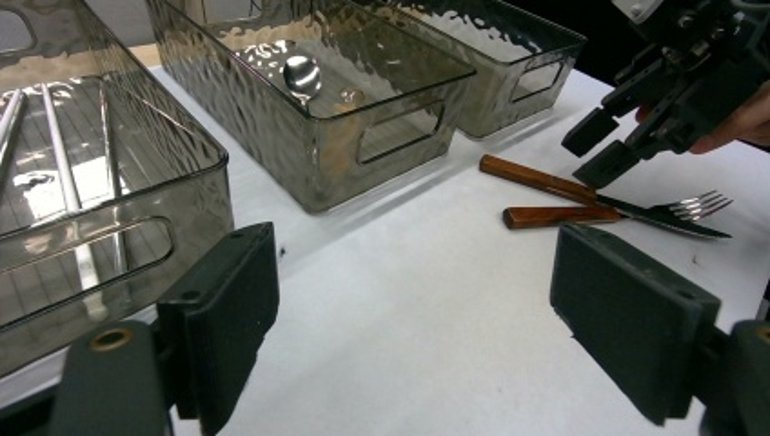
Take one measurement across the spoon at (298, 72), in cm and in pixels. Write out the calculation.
Actual span: about 3.8 cm
Edge pixels: (287, 61), (316, 90)
Span in pixels = sqrt((316 - 287)^2 + (90 - 61)^2) = 41 px
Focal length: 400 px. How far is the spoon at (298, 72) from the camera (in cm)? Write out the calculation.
Distance = focal length * actual span / span in pixels = 400 * 3.8 / 41 = 37.1 cm
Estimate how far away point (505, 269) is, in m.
0.26
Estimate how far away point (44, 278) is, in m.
0.20
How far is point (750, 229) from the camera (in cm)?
33.9
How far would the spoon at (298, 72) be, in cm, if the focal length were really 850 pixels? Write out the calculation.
Distance = focal length * actual span / span in pixels = 850 * 3.8 / 41 = 78.8 cm
